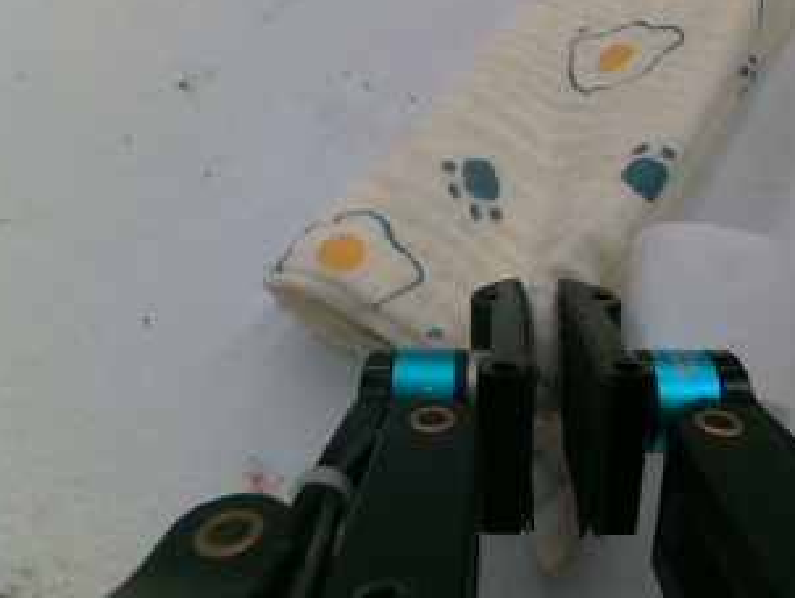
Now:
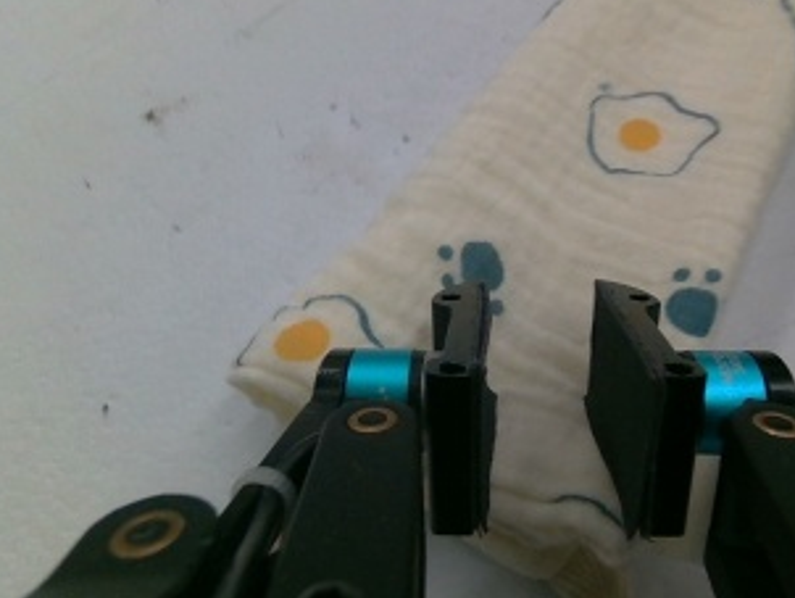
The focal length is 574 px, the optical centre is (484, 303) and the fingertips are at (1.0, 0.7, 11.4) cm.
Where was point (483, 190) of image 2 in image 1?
[478, 119]
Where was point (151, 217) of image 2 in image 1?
[185, 166]
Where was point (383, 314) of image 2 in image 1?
[403, 222]
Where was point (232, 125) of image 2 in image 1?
[257, 91]
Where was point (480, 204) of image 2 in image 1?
[476, 130]
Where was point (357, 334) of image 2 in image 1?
[385, 244]
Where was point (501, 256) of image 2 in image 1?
[497, 173]
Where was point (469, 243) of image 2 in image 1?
[469, 160]
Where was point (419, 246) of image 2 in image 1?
[426, 162]
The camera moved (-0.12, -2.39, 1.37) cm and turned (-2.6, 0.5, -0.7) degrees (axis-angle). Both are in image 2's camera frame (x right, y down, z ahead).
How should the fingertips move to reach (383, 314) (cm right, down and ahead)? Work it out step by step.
Match in image 1: (403, 222)
Lens distortion: small
With the camera's turn undone = (403, 222) rotated by (2.6, -0.5, 0.7) degrees = (398, 194)
Disparity in y = 194 - 314 = -120 px
Pixels from centre = 194 - 303 = -109 px
Depth = (focal length * move down - pixels from centre * move ahead) / disparity = (574 * (-2.39) - (-109) * 1.37) / (-120) = (-1371.86 - (-149.33)) / (-120) = -1222.53 / (-120) = 10.2 cm
Right of the camera = (x - centre x) * depth / focal length = (383 - 484) * 10.2 / 574 = -1.8 cm
Down from the camera = (y - centre y) * depth / focal length = (314 - 303) * 10.2 / 574 = 0.2 cm
Offset = (right, down, depth) - fingertips = (-1.8, 0.2, 10.2) - (1.0, 0.7, 11.4) = (-2.8, -0.5, -1.2) cm
Would closing now pinch that exact spot? maybe
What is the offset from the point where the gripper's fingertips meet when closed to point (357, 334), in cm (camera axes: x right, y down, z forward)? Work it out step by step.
Match in image 1: (385, 244)
Lens distortion: small
With the camera's turn undone = (385, 244) rotated by (2.6, -0.5, 0.7) degrees = (380, 216)
Disparity in y = 216 - 334 = -118 px
Pixels from centre = 216 - 303 = -87 px
Depth = (focal length * move down - pixels from centre * move ahead) / disparity = (574 * (-2.39) - (-87) * 1.37) / (-118) = (-1371.86 - (-119.19)) / (-118) = -1252.67 / (-118) = 10.6 cm
Right of the camera = (x - centre x) * depth / focal length = (357 - 484) * 10.6 / 574 = -2.3 cm
Down from the camera = (y - centre y) * depth / focal length = (334 - 303) * 10.6 / 574 = 0.6 cm
Offset = (right, down, depth) - fingertips = (-2.3, 0.6, 10.6) - (1.0, 0.7, 11.4) = (-3.3, -0.1, -0.8) cm
Would closing now pinch that exact spot? maybe
